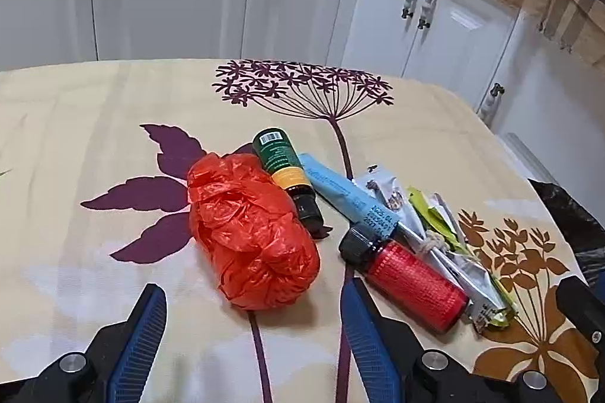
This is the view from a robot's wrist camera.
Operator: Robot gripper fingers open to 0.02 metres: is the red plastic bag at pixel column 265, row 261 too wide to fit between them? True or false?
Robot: true
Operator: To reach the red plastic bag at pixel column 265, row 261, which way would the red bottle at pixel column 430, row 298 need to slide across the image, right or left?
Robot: left
